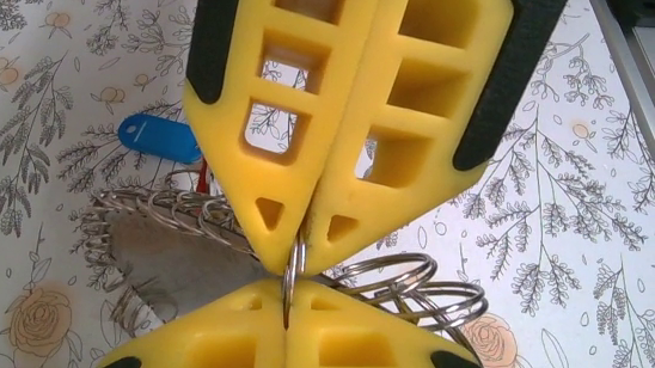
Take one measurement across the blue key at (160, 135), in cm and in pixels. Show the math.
True size ≈ 2.2 cm
Endpoints: (156, 156), (165, 118)
Size in pixels = √((165 − 156)² + (156 − 118)²) = 39 px
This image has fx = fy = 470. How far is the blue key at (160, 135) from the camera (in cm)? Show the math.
Distance = focal length × true size / size in pixels = 470 × 2.2 / 39 = 26.5 cm
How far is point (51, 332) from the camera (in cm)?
20.3
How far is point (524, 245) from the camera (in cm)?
23.3
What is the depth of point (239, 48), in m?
0.07
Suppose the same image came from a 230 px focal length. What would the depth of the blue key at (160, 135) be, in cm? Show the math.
Distance = focal length × true size / size in pixels = 230 × 2.2 / 39 = 13.0 cm
